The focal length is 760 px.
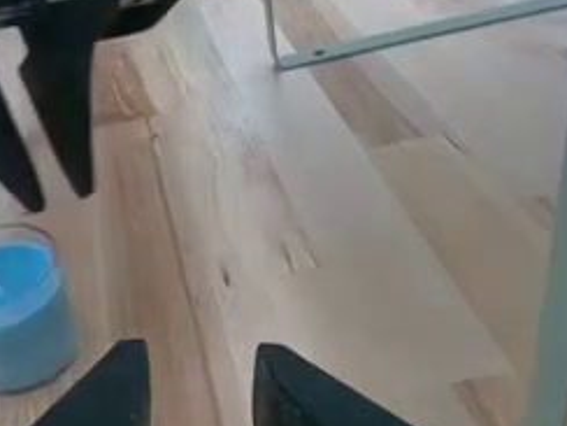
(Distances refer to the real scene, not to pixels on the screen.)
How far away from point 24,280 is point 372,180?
0.172 meters

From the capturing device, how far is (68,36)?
28.5cm

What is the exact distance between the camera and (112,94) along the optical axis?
0.470m

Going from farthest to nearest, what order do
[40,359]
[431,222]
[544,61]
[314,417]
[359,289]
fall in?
[544,61] → [431,222] → [359,289] → [40,359] → [314,417]

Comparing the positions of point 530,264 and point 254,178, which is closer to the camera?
point 530,264

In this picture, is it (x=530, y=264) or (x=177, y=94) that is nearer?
(x=530, y=264)

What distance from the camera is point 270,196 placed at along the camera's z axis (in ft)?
1.187

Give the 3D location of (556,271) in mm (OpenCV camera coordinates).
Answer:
(57, 13, 175)

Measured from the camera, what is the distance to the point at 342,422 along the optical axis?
8.0cm

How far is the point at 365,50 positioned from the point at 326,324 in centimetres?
24.0

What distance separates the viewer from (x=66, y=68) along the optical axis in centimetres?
28.5

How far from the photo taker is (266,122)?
42.2 centimetres

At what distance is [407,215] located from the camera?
1.126 feet

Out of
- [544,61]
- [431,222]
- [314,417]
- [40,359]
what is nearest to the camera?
[314,417]

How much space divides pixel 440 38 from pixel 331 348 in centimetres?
26.5

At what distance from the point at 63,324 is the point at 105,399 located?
7.87 inches

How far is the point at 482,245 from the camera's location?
32.2 cm

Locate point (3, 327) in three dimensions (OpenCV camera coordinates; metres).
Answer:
(-0.096, 0.039, 0.248)

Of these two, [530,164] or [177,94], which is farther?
[177,94]

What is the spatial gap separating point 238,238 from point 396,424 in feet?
0.850

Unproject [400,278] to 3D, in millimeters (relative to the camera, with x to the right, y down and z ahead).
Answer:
(44, 26, 309)

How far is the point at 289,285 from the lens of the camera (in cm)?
31.0

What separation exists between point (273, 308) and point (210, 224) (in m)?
0.065
